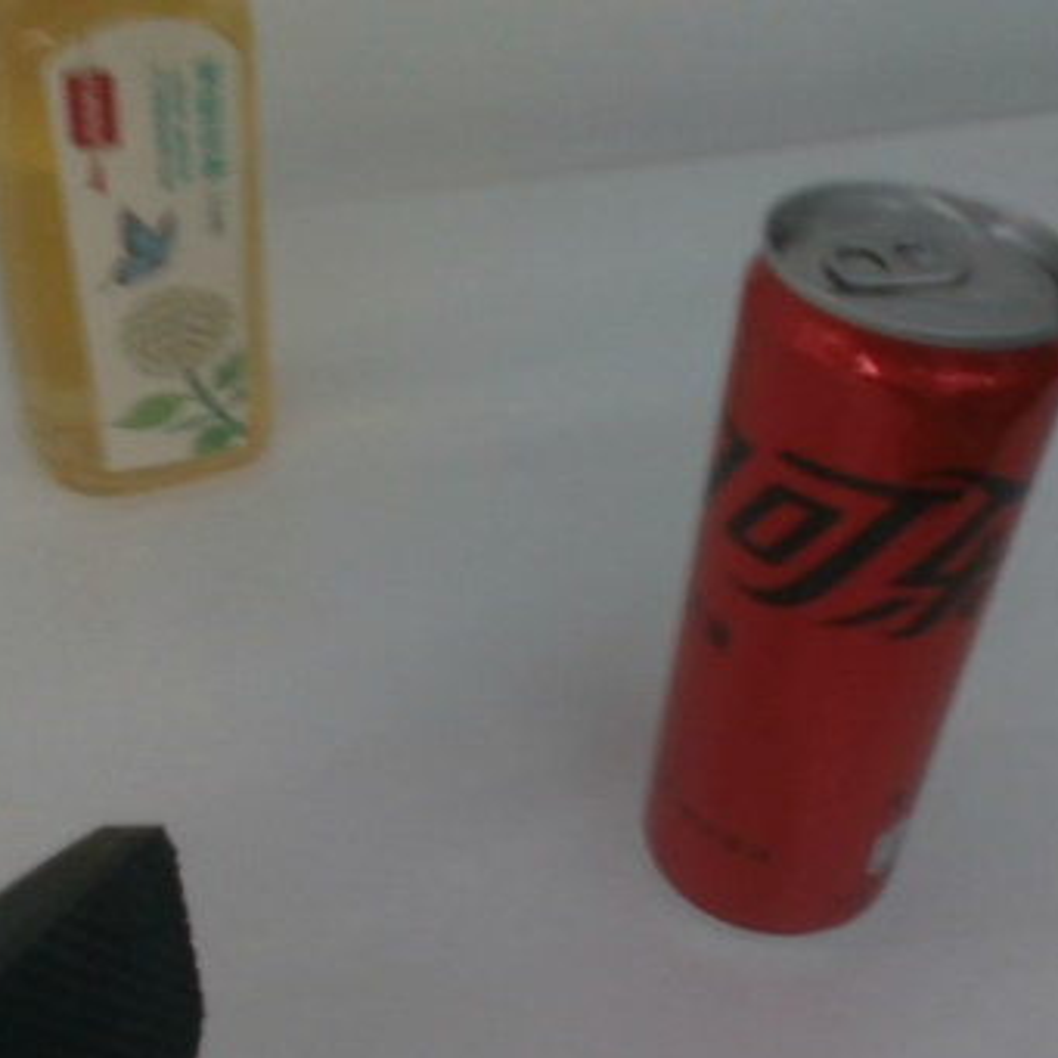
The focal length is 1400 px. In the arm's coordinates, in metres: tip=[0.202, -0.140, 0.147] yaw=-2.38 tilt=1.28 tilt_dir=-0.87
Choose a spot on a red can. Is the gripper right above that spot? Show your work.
Red can: at (907, 345)
Going straight down, the gripper lands: below the image
Gap right in the image ≈ 0.032 m
Gap up in the image ≈ 0.108 m
Image right, in the arm's axes = (cos(yaw), sin(yaw)) = (cos(-2.38), sin(-2.38)) = (-0.724, -0.690)
Image up, in the arm's axes = (-sin(yaw), cos(yaw)) = (0.690, -0.724)
Move = gap right * image right + gap up * image up = 0.032 * (-0.724, -0.690) + 0.108 * (0.690, -0.724) = (0.051, -0.100) m
Goal = tip + move = (0.202, -0.140) + (0.051, -0.100) = (0.253, -0.240) m
Distance to move = sqrt(0.051^2 + (-0.100)^2) = 0.112 m
Lined up (within 0.02 m)? 0.112 >= 0.02, so no
